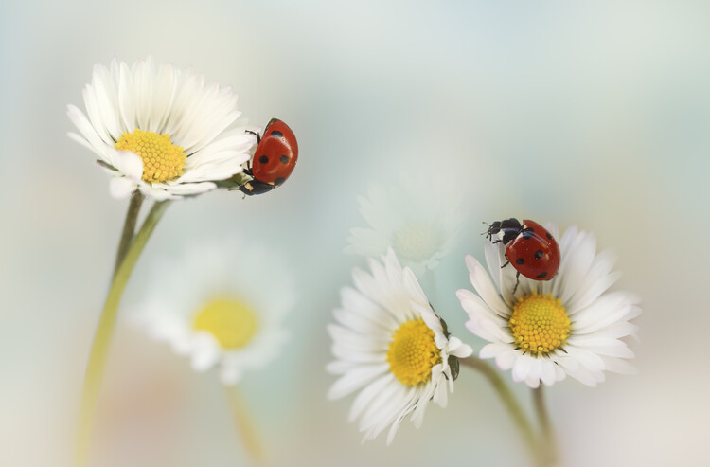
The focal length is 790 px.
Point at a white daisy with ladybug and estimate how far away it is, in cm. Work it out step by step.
Location: (549, 304)
Edges: (485, 251), (630, 372)
Size in pixels = √((630 − 485)² + (372 − 251)²) = 189 px
Actual size ≈ 1.9 cm
Distance = focal length × actual size / size in pixels = 790 × 1.9 / 189 = 7.9 cm
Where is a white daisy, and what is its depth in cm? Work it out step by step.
Location: (390, 350)
Edges: (382, 257), (390, 440)
Size in pixels = √((390 − 382)² + (440 − 257)²) = 183 px
Actual size ≈ 1.8 cm
Distance = focal length × actual size / size in pixels = 790 × 1.8 / 183 = 7.8 cm
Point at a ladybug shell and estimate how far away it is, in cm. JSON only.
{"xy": [275, 153], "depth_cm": 8.0}
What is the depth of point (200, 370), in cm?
7.9
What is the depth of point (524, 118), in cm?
8.7
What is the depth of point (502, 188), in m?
0.085
